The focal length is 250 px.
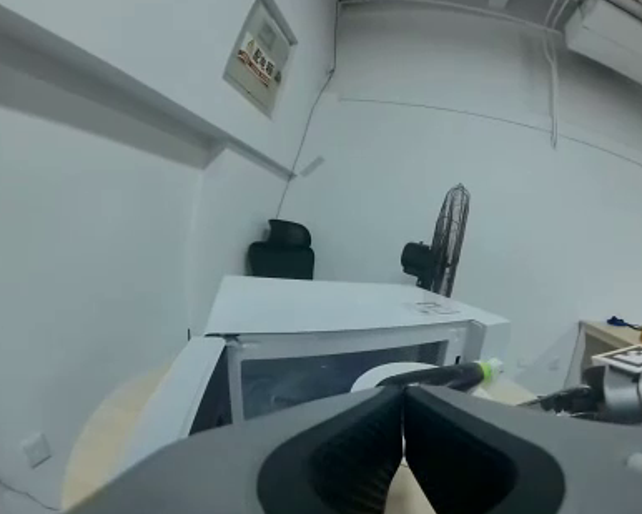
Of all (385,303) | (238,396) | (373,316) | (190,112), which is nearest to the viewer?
(238,396)

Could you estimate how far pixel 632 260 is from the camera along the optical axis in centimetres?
98.7

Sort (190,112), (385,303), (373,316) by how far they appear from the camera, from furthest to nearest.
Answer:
(190,112)
(385,303)
(373,316)

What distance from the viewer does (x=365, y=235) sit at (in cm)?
168.6

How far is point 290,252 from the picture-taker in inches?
63.04

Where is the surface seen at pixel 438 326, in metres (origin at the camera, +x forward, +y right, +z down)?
(0.310, 0.157, 0.098)

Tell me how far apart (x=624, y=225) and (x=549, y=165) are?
0.84 m

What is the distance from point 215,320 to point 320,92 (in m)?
1.97

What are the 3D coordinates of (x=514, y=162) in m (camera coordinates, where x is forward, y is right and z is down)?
(1.326, 1.286, -0.690)

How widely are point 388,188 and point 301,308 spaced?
1472mm

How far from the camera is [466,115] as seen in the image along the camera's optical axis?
1.43m

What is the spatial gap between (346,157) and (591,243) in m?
1.94

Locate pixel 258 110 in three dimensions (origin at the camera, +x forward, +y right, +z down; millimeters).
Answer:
(1225, -347, -731)

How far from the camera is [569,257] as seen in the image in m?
1.20

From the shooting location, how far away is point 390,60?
1.59 meters

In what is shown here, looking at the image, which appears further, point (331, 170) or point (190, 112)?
point (331, 170)

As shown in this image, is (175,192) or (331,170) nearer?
(175,192)

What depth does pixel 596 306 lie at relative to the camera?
1125 millimetres

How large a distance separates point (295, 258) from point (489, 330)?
1.39 metres

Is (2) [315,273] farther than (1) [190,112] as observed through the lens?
Yes

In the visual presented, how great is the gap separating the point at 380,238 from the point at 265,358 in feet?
4.91

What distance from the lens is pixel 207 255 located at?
4.037 feet

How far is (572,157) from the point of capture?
115.8 centimetres
